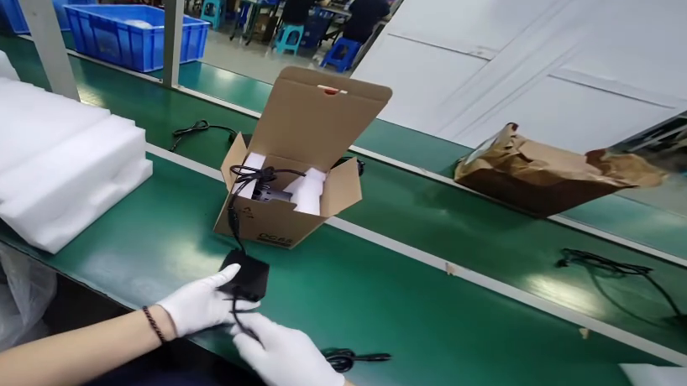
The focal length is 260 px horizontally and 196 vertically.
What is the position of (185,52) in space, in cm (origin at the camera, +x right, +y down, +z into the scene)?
(-61.3, -78.9, 103.8)

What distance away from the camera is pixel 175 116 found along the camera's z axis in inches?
35.64

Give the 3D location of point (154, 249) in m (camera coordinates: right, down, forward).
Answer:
(-0.387, 0.160, 0.465)

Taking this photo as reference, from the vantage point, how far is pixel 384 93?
42.9cm

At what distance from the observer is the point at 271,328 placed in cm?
26.8

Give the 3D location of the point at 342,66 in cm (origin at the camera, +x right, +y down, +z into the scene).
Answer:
(-7.9, -230.8, 439.7)

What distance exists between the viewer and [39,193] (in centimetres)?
20.9

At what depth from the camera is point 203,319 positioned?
265 mm

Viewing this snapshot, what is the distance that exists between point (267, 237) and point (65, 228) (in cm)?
33.9

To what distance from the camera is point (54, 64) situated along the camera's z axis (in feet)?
1.338

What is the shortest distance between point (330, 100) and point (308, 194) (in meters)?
0.175

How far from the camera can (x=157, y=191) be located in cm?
51.0

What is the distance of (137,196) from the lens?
19.04 inches

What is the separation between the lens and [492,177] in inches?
41.05
